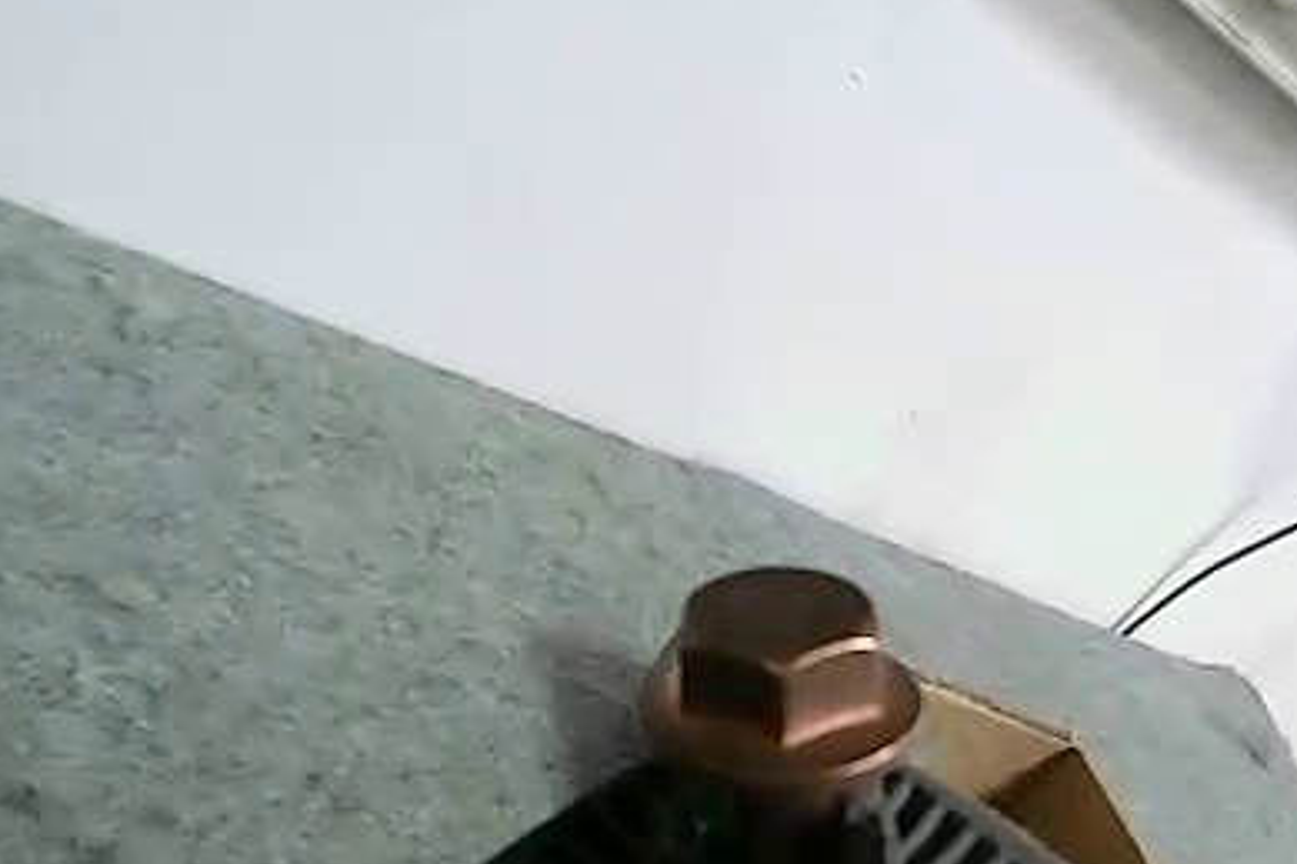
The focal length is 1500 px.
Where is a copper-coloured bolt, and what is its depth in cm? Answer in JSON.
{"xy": [775, 688], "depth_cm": 11.5}
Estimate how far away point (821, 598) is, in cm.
12.3
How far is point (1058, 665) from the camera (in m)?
0.692
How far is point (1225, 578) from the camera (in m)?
0.801
